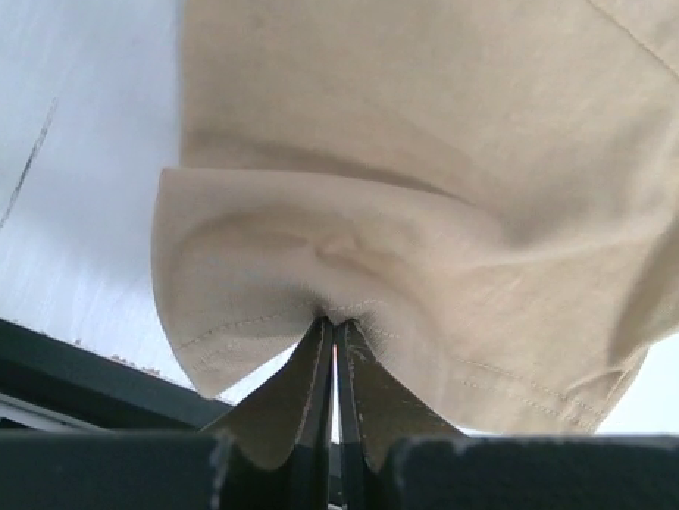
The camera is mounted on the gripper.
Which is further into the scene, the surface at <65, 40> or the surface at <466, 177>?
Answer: the surface at <466, 177>
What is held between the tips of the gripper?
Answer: the edge of the fabric
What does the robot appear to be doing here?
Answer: folding or moving a cloth
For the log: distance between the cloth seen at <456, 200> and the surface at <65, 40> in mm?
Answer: around 117 millimeters
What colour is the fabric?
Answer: The fabric is tan.
